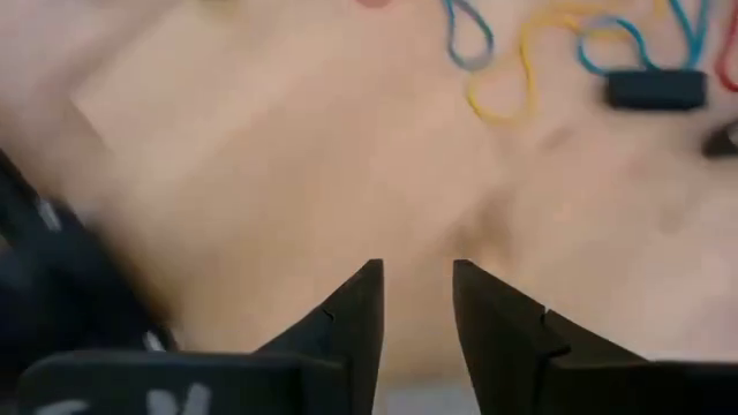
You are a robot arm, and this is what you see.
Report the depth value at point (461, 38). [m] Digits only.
0.244
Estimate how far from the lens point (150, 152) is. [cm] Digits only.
25.0
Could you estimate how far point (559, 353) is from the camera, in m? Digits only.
0.057
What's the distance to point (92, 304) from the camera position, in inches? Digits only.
8.8
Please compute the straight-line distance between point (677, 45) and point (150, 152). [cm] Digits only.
35.2
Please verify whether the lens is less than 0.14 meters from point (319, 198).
No.
